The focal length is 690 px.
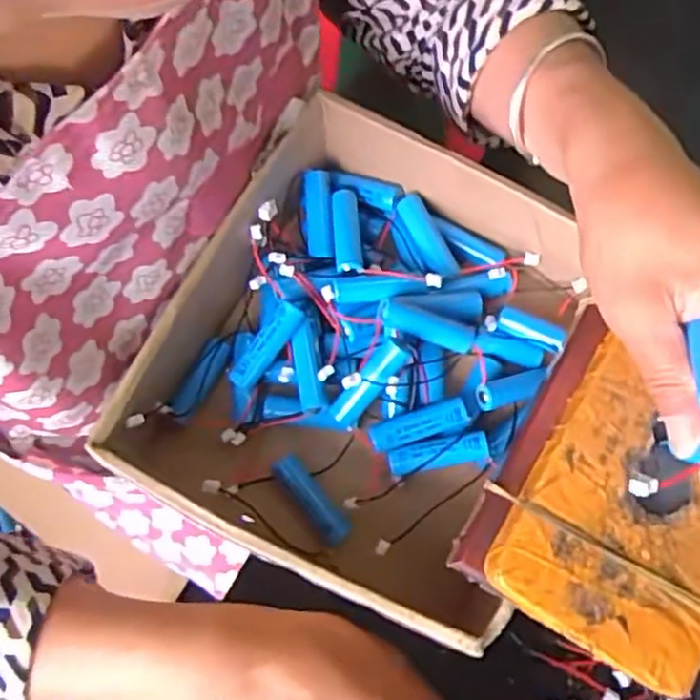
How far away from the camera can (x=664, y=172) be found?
24.2cm

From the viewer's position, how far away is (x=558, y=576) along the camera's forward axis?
0.251 metres

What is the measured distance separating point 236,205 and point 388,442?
0.448ft

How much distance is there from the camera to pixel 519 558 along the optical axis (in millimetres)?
252

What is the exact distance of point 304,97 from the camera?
0.344 meters

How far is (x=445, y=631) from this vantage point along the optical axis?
27.3cm

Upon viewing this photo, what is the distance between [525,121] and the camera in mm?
320

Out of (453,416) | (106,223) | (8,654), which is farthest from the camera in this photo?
(453,416)

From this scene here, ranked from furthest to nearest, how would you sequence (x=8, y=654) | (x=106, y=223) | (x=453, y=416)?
(x=453, y=416) > (x=8, y=654) > (x=106, y=223)

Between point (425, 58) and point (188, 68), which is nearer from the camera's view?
point (188, 68)

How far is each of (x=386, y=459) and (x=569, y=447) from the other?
0.101 m

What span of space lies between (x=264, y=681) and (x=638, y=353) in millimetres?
187

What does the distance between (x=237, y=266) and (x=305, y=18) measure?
4.78 inches

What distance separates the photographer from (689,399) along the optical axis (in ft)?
0.776

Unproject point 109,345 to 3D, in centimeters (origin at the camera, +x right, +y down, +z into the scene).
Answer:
(-10.6, -0.2, 30.4)

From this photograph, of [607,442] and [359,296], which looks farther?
[359,296]

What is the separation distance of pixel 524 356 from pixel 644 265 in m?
0.129

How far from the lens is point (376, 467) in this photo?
338mm

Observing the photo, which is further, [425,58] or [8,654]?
[425,58]

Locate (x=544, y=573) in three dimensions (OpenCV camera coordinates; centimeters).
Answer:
(7.0, 8.1, 25.1)

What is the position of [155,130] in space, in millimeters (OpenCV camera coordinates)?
(-66, -75, 235)

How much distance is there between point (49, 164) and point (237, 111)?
0.104 m

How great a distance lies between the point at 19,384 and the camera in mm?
258
